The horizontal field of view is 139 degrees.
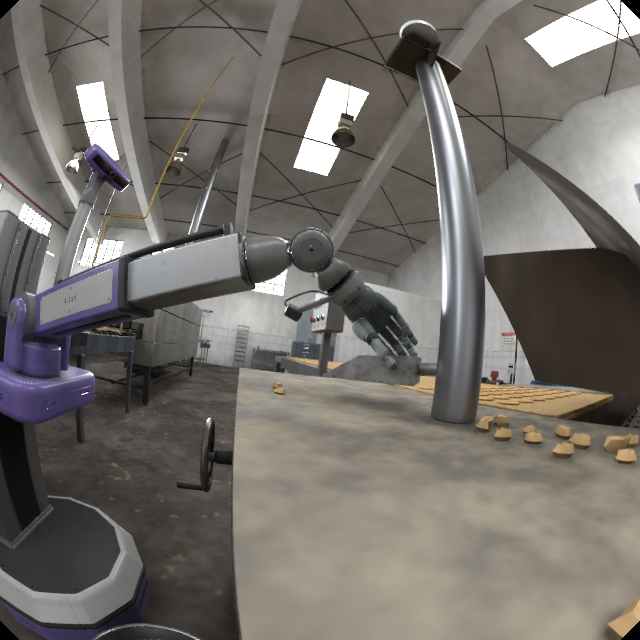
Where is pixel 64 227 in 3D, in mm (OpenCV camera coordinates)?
(-10982, -3976, 7062)

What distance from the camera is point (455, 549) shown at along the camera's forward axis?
65 millimetres

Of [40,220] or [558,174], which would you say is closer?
[558,174]

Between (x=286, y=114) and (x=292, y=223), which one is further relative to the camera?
(x=292, y=223)

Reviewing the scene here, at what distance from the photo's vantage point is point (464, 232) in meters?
0.318

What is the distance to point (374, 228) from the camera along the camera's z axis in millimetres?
8916

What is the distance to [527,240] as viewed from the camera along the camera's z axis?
503.8cm

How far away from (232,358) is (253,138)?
25.190ft

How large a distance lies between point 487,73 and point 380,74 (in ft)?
8.193

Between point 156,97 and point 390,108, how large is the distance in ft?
18.937

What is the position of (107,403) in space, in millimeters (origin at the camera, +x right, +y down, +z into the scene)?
(-2451, 963, 2254)

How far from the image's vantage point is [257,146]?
518.8 centimetres

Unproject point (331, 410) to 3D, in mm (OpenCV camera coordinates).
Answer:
(15, 119, 333)

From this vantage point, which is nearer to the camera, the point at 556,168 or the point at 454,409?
the point at 454,409

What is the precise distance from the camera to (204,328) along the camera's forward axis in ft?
31.428

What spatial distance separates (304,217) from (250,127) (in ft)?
13.962

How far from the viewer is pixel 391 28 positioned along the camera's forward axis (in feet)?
8.970

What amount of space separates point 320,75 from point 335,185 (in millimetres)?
3451

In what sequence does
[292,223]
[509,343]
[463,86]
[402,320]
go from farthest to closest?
[292,223], [509,343], [463,86], [402,320]

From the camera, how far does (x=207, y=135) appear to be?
5419mm

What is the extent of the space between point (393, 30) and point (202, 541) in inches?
285.00

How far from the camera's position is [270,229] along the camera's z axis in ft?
30.865

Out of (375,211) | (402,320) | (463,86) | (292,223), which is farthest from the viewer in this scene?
(292,223)
